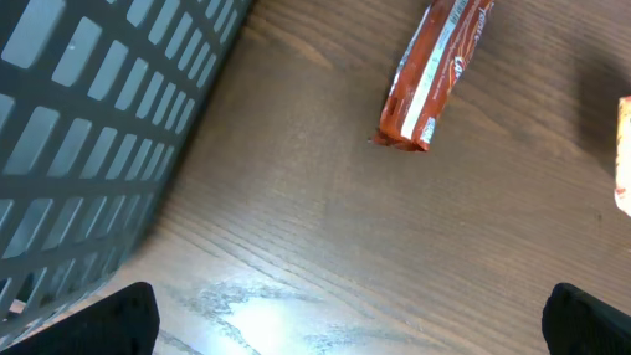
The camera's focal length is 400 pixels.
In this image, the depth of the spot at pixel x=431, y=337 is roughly 12.7 inches.
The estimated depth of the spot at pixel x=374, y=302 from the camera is 12.8 inches.
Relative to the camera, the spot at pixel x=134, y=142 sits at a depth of 9.1 inches.
